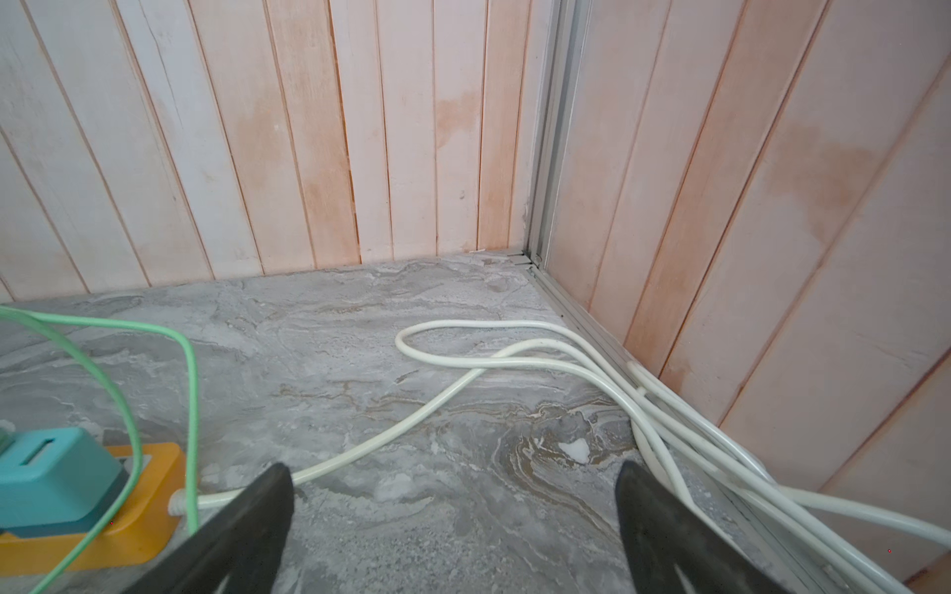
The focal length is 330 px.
how much do we shift the wrist sideways to center the fingers on the green charger block at x=74, y=461
A rough figure will do. Say it as you would aloud.
Answer:
left one hundred seventy-eight millimetres
Compute the distance along the gripper's forward axis from the finger tips to the green charger block at x=74, y=461. A rough figure will do. Say it as you would aloud.
Answer:
forty-one millimetres
